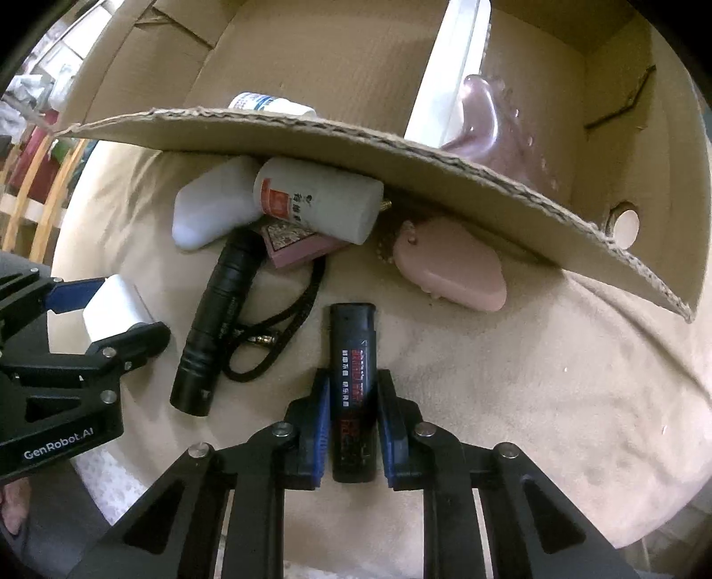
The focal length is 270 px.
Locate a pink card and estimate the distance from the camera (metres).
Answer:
(295, 242), 0.116 metres

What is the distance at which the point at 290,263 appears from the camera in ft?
0.392

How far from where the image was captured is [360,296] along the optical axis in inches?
4.93

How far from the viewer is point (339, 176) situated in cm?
9.2

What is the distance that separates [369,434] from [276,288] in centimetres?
7.9

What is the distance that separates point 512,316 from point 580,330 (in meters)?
0.050

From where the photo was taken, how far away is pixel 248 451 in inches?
2.60

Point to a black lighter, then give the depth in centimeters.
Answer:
(353,379), 10.8 centimeters

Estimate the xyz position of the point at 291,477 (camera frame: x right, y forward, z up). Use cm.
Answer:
(-1.7, 6.4, -4.7)

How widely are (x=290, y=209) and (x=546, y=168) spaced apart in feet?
0.456

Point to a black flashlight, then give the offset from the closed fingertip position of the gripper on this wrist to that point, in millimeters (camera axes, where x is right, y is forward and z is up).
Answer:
(218, 307), offset (-60, -20, 37)

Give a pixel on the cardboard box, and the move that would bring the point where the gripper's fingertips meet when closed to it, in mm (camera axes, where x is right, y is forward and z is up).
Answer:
[400,151], offset (7, -85, 65)

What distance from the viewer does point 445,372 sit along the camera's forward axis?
120 mm

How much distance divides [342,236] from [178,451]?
0.158m

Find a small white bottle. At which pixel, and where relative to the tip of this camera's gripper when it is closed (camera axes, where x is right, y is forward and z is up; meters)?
[266, 104], offset (-0.048, -0.018, 0.146)

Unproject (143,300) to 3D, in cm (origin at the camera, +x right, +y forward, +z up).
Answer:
(-13.2, 13.5, 0.5)

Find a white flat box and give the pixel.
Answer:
(453,71)

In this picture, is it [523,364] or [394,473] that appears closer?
[394,473]

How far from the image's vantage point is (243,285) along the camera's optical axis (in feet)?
0.376

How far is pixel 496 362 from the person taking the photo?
0.118 m

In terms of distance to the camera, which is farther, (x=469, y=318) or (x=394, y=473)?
(x=469, y=318)

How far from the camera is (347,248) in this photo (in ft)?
0.416

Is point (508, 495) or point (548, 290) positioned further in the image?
point (548, 290)
